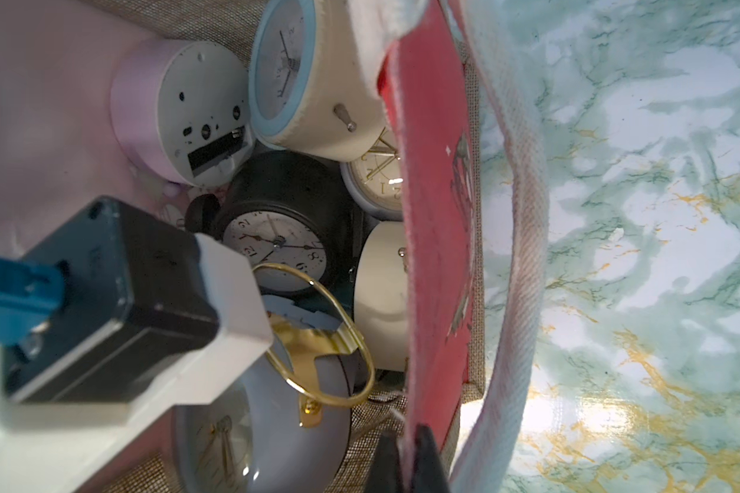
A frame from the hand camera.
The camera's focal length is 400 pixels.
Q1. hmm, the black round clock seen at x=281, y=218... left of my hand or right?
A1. It's left for the black round clock seen at x=281, y=218.

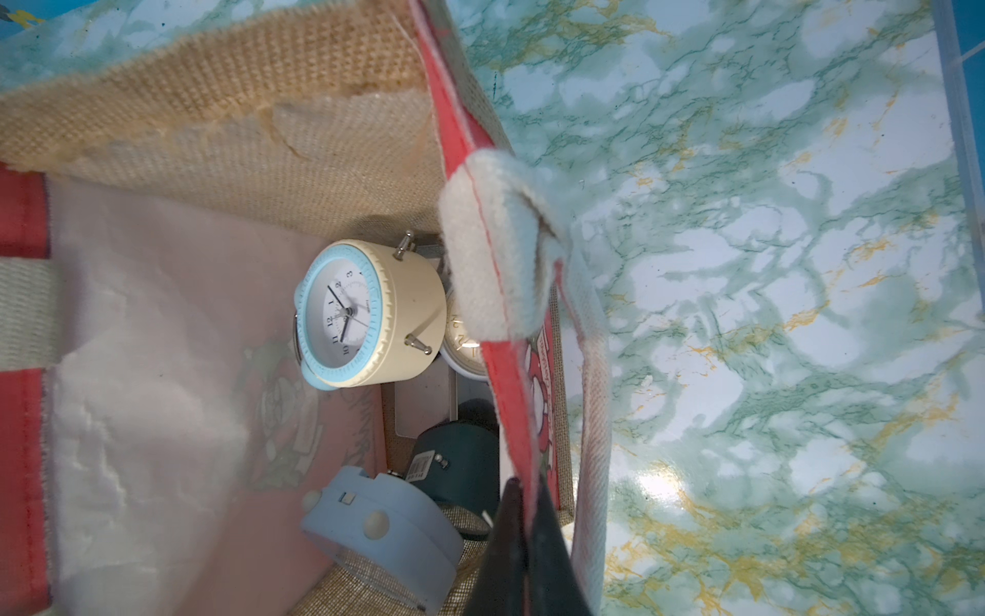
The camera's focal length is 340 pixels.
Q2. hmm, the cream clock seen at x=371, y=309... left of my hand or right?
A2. It's left for the cream clock seen at x=371, y=309.

